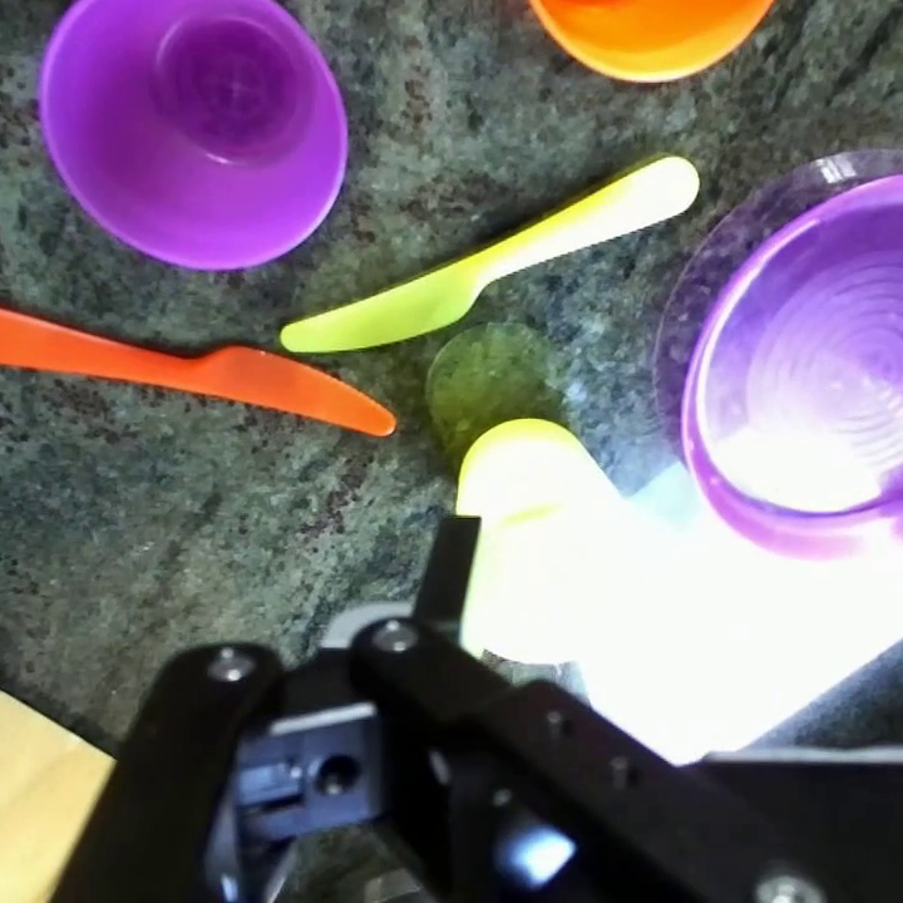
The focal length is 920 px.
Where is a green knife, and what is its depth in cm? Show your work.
Location: (498, 264)
Opposite edges: (307, 353), (698, 174)
Size in the image = sqrt((698 - 307)^2 + (353 - 174)^2) = 430 px
True size: about 16.9 cm
Distance from the camera = focal length * true size / size in the image = 920 * 16.9 / 430 = 36.2 cm
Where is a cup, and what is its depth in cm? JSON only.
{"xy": [524, 483], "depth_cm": 34.0}
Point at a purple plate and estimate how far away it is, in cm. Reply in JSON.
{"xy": [881, 351], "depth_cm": 41.3}
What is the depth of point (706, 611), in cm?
47.7
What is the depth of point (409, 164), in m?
0.340
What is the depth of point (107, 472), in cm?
37.7
